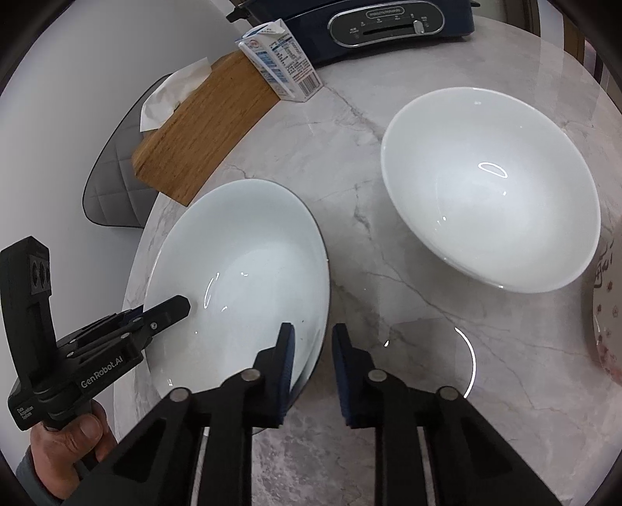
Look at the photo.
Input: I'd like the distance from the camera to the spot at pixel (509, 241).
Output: ~11.5 cm
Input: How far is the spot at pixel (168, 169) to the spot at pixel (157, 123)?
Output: ~7.1 cm
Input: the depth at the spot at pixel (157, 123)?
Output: ~21.6 cm
